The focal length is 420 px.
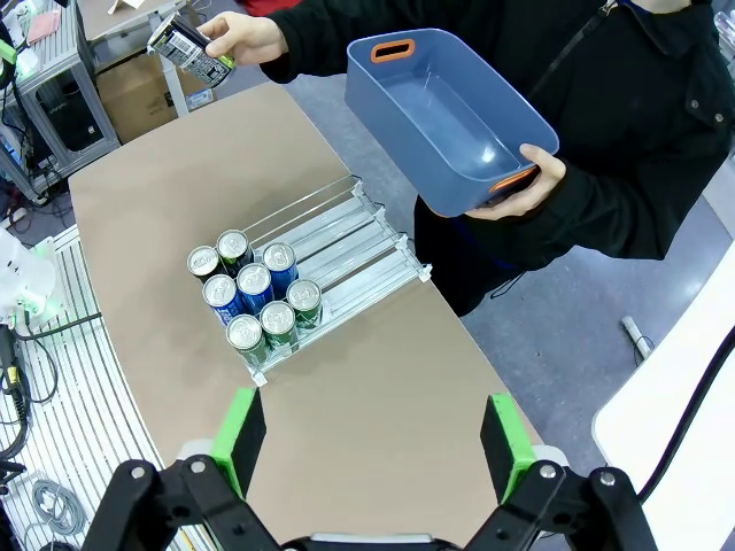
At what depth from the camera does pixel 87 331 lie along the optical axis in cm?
80.4

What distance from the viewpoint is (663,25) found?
38.3 cm

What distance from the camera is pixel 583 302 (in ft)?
6.091

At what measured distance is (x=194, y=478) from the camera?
9.0cm

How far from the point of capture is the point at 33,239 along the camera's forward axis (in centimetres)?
161.5

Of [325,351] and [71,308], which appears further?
[71,308]

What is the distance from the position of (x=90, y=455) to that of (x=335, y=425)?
0.564m

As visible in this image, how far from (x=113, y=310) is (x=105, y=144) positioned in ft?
4.813

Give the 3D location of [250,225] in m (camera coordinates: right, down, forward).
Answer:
(-0.230, -0.125, 0.797)

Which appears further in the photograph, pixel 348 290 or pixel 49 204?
pixel 49 204

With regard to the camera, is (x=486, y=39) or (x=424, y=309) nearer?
(x=486, y=39)

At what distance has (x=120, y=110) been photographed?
5.440 feet

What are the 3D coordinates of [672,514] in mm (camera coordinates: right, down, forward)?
(694, 514, 645)

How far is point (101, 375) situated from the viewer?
0.773 metres

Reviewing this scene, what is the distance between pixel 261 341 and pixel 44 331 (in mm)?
665

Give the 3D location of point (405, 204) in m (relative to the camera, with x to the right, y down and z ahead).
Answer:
(0.189, -0.395, 1.929)

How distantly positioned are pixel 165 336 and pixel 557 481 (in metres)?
0.735

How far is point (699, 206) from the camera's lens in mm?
2262

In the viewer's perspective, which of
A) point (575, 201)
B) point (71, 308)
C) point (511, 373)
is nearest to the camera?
point (575, 201)

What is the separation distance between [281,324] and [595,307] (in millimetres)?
1797

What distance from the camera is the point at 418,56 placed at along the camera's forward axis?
0.593m

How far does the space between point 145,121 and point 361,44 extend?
70.88 inches

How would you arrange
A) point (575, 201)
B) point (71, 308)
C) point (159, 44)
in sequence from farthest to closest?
point (71, 308) > point (575, 201) > point (159, 44)
